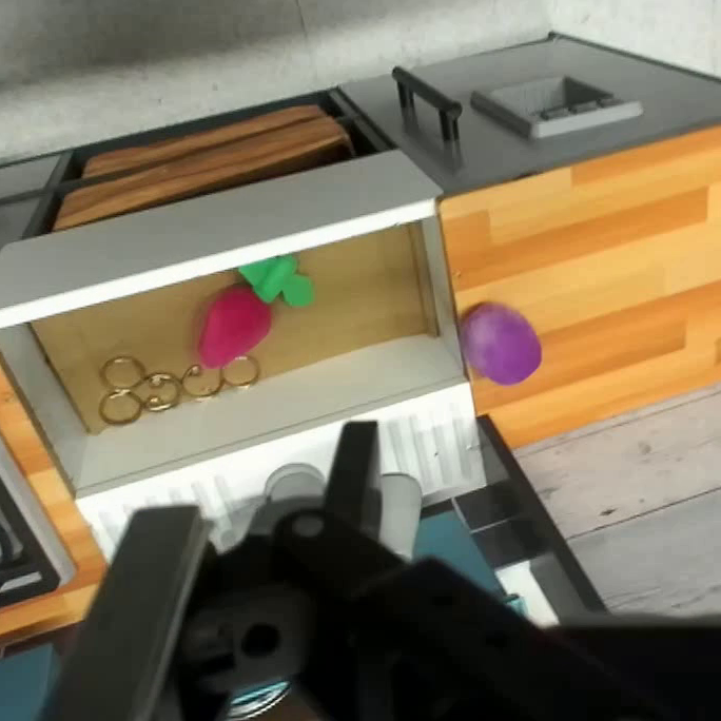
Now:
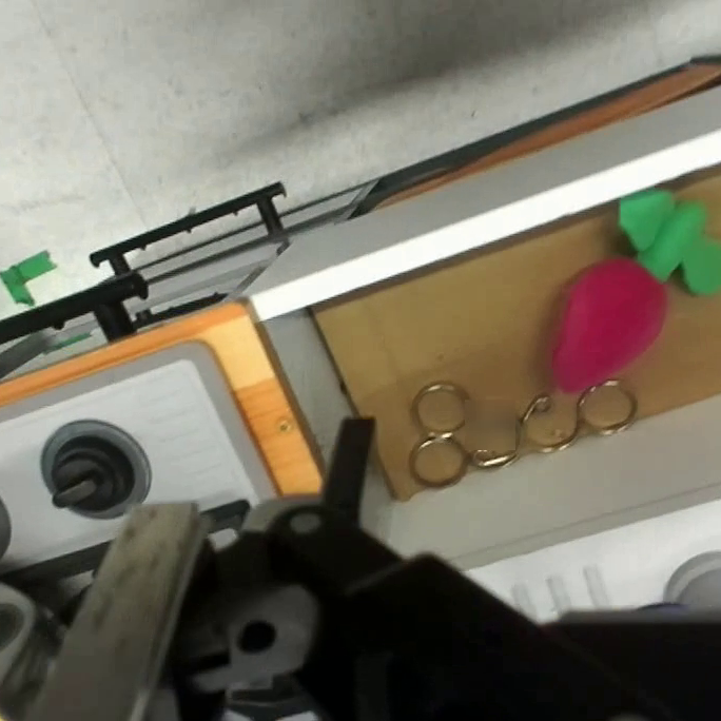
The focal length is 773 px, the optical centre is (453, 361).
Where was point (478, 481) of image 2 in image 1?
[149, 419]
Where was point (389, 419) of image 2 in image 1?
[83, 380]
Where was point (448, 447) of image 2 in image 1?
[128, 398]
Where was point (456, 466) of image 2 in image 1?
[134, 410]
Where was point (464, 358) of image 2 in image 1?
[139, 341]
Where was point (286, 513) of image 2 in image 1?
on the gripper
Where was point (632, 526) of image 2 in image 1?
[244, 452]
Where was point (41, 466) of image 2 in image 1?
out of view
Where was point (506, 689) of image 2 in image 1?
on the gripper
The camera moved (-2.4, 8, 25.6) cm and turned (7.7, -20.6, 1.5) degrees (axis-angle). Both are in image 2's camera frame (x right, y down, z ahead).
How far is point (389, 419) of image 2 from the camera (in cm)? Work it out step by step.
Match in image 1: (83, 380)
Lens distortion: small
With the camera's turn undone = (83, 380) rotated by (-7.7, 20.6, -1.5) degrees = (385, 485)
Disparity in y = 485 − 419 = 66 px
Pixels from centre = 485 − 361 = 124 px
Depth = (focal length × move down − pixels from centre × move ahead) / disparity = (773 × 8 − 124 × 25.6) / 66 = (6184 − 3174.4) / 66 = 3009.6 / 66 = 45.6 cm
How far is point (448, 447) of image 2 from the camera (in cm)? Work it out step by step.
Match in image 1: (128, 398)
Lens distortion: small
With the camera's turn undone = (128, 398) rotated by (-7.7, 20.6, -1.5) degrees = (423, 502)
Disparity in y = 502 − 447 = 55 px
Pixels from centre = 502 − 361 = 141 px
Depth = (focal length × move down − pixels from centre × move ahead) / disparity = (773 × 8 − 141 × 25.6) / 55 = (6184 − 3609.6) / 55 = 2574.4 / 55 = 46.8 cm
